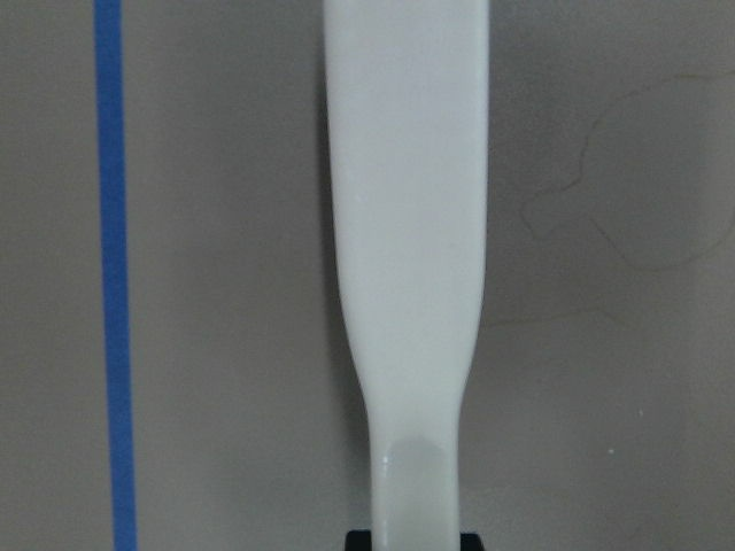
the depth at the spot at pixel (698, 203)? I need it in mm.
Approximately 194 millimeters.
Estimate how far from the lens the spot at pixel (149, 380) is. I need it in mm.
Approximately 213 millimeters.
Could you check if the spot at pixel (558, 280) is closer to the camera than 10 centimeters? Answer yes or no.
No.
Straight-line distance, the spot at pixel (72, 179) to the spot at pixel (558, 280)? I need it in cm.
Approximately 18.7 centimeters.
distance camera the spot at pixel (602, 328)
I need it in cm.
Approximately 20.3 centimeters.
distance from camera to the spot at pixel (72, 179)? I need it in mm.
Approximately 200 millimeters.
